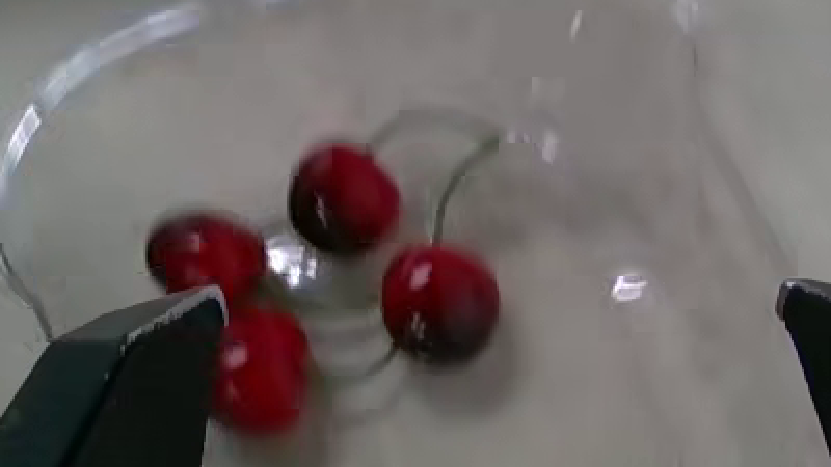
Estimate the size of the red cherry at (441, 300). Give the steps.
Actual span ≈ 2.9 cm
Edge pixels: (441, 245), (441, 362)
Span in the image = 362 − 245 = 117 px
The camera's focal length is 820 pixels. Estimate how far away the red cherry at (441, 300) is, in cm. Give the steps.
Depth = focal length × actual span ÷ span in the image = 820 × 2.9 ÷ 117 = 20.3 cm
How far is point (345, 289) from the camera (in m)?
0.229
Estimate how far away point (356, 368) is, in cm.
22.0
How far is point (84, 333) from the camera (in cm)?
7.7
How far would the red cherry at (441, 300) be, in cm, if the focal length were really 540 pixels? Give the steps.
Depth = focal length × actual span ÷ span in the image = 540 × 2.9 ÷ 117 = 13.4 cm
